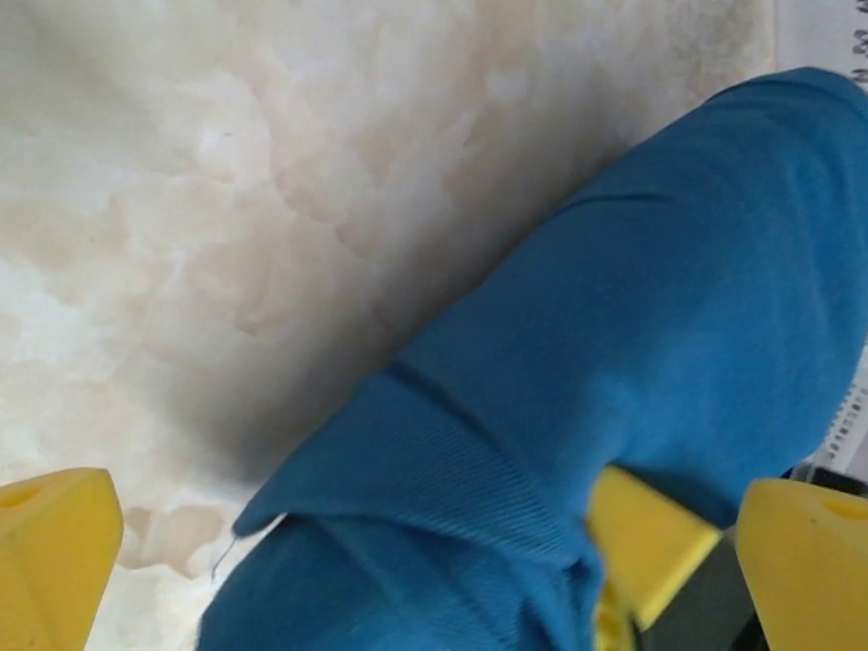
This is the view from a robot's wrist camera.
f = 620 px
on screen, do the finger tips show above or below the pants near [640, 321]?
Below
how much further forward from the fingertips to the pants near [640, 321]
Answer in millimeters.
89 mm
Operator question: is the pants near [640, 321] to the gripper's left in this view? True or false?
False
